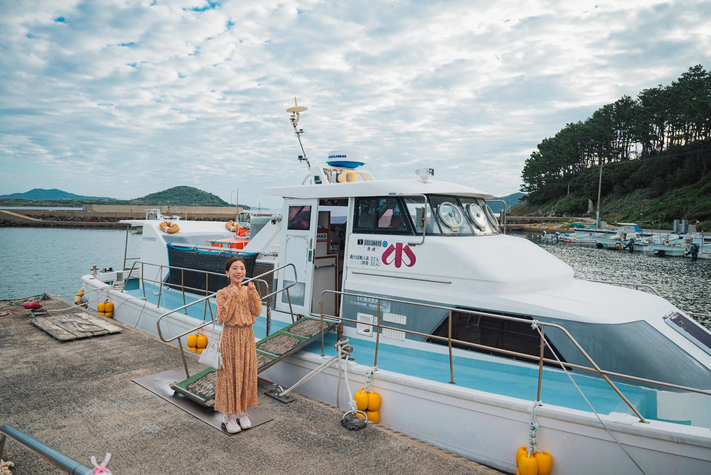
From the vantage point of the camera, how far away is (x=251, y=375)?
14.2 ft

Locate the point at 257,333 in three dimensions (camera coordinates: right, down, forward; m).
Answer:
(-1.58, 1.55, 6.78)

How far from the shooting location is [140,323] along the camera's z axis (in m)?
9.22

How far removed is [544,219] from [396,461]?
7379cm

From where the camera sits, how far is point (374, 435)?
14.5 ft

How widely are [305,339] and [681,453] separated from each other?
4.05 m

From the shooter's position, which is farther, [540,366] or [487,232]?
[487,232]

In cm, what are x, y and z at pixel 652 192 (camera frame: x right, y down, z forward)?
(3957, -599, 5596)

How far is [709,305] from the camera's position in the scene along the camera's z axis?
18416mm

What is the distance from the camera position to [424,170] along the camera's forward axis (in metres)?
6.30

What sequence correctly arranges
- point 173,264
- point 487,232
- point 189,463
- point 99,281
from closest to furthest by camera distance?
point 189,463 → point 487,232 → point 173,264 → point 99,281

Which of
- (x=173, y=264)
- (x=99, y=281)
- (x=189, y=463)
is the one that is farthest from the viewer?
(x=99, y=281)

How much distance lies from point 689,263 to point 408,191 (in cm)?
3546

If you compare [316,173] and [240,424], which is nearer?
[240,424]

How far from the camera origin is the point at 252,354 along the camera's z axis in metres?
4.29

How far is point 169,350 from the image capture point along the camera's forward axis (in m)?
6.96

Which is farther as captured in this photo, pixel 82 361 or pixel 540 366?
pixel 82 361

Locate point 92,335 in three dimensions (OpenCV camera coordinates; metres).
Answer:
(-4.76, 1.77, 7.60)

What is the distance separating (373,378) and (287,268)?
2.69 metres

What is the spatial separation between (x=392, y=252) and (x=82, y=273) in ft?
87.2

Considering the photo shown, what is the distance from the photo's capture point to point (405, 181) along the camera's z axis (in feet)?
20.2

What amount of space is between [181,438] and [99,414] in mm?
1206

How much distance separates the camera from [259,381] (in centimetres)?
584
